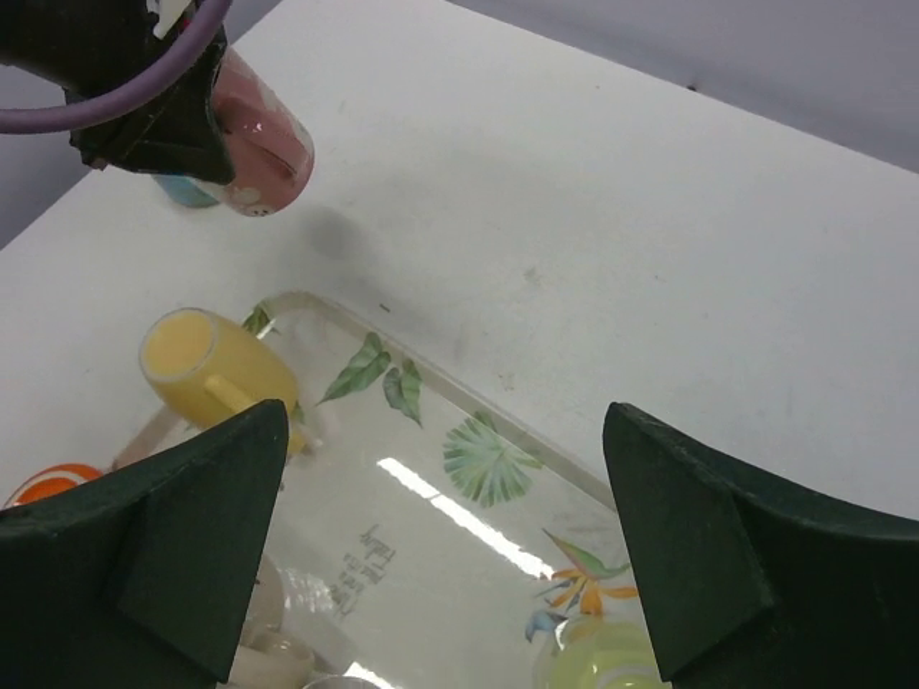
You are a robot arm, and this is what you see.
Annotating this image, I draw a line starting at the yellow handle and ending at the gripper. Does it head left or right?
Right.
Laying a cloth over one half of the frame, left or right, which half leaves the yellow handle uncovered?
Right.
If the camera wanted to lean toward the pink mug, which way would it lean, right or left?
Left.
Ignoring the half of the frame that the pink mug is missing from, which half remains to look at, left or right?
Left.
